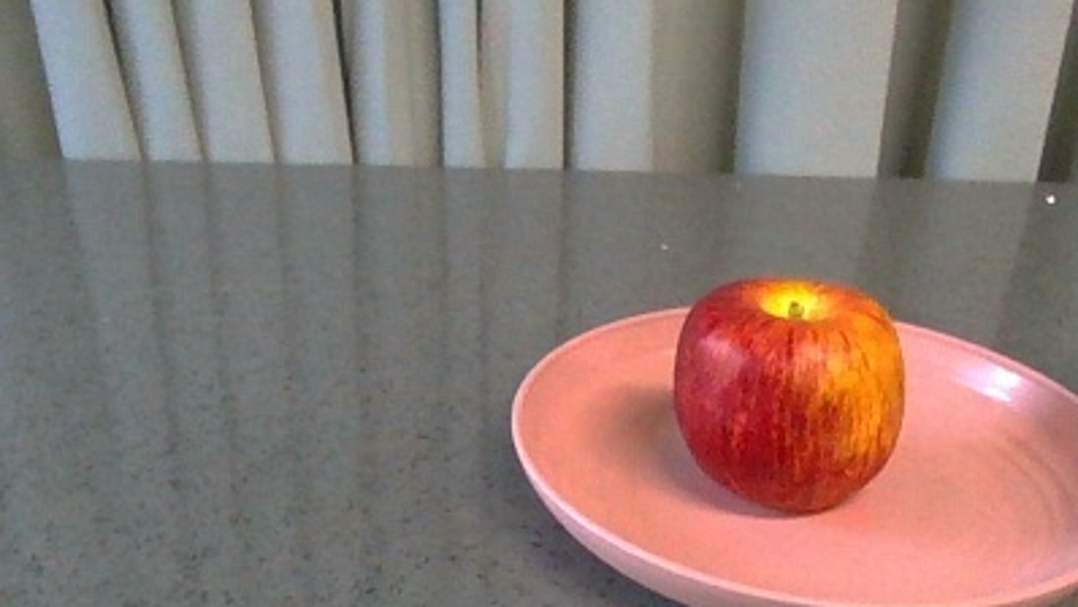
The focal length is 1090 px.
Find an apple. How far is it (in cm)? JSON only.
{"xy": [792, 396], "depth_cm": 30.9}
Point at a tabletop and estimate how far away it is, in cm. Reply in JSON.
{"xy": [234, 478], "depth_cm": 36.4}
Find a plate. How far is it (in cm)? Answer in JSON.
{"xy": [1003, 532], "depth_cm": 33.2}
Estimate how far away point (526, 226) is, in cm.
61.6
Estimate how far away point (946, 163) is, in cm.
73.3
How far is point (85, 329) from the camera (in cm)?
47.4
